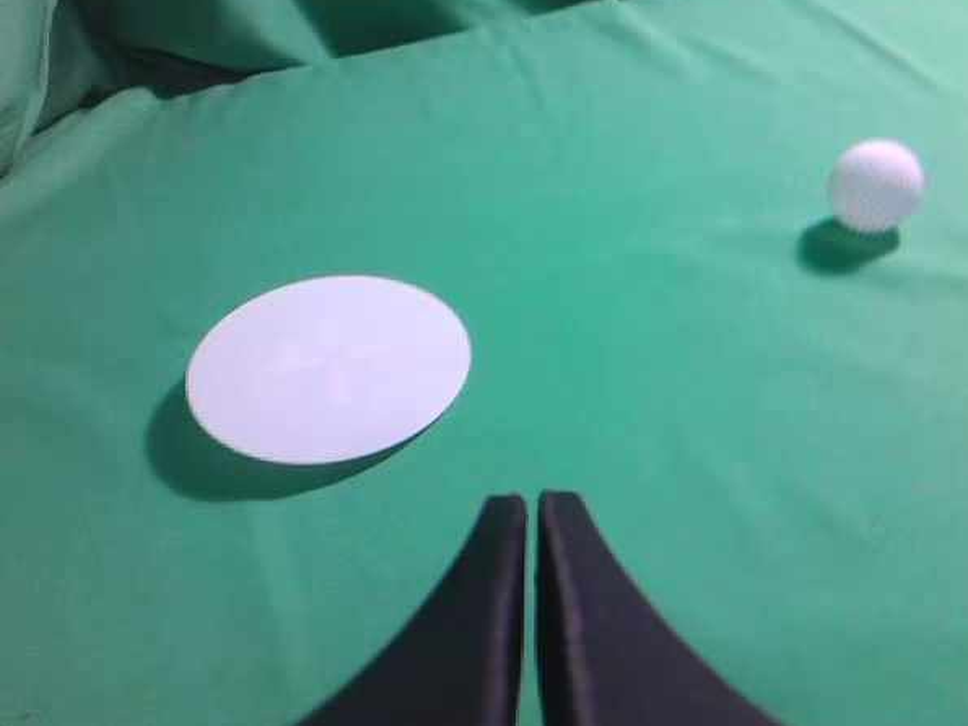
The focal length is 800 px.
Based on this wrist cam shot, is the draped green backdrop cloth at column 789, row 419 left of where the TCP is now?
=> no
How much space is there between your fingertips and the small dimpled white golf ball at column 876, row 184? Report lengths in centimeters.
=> around 30.1 cm
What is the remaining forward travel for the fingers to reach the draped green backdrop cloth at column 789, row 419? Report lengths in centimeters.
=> around 16.8 cm
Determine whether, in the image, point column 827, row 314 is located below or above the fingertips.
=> above
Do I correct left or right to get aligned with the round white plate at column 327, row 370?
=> left
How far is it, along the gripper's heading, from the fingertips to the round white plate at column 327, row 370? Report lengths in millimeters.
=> around 217 mm
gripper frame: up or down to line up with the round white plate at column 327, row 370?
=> down
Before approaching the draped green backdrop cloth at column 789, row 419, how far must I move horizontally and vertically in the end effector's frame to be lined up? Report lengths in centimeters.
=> right 9.7 cm, then down 6.1 cm
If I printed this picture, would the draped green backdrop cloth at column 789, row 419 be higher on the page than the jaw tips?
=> yes
